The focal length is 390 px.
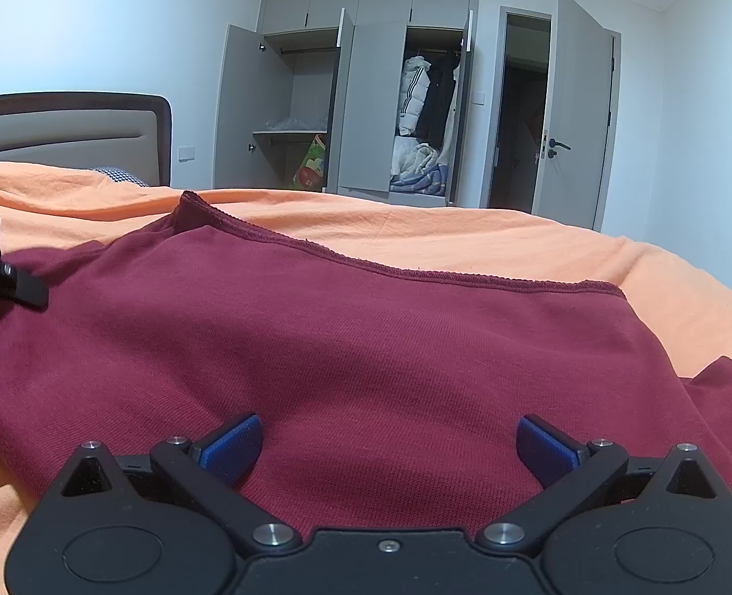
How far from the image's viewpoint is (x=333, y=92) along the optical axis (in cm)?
235.1

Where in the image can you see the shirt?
[364,364]

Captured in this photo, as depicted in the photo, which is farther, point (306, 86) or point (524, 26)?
point (306, 86)

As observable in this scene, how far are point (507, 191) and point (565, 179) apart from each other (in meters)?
1.267

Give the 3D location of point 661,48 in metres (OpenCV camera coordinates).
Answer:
(2.110, -1.925, 1.885)

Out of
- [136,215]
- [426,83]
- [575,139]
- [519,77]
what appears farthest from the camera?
[519,77]

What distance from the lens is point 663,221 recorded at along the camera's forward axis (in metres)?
2.115

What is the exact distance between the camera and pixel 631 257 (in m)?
0.510

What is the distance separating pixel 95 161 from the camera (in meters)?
1.528

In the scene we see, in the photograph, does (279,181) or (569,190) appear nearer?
(569,190)

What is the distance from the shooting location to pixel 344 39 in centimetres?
233.8

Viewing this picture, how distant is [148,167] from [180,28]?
1054 mm

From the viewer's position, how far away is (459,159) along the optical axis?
2.663 metres

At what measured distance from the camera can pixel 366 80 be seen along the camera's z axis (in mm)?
2619

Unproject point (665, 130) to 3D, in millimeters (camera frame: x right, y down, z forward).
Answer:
(2052, -1227, 2012)

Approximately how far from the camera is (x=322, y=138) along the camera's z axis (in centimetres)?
284.2

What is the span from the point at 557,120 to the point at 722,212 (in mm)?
1085

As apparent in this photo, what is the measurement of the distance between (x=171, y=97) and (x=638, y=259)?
2623mm
